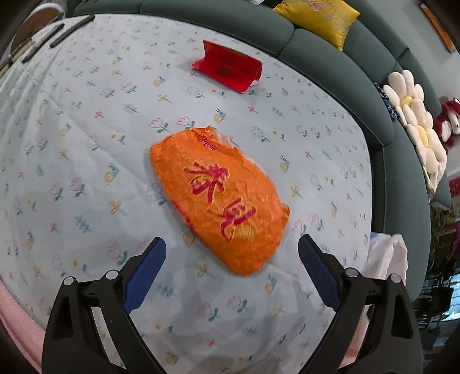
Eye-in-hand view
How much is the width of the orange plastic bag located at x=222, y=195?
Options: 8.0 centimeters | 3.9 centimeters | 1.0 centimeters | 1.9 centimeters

8.0 centimeters

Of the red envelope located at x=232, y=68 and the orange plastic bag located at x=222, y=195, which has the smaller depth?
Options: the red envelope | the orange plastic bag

the orange plastic bag

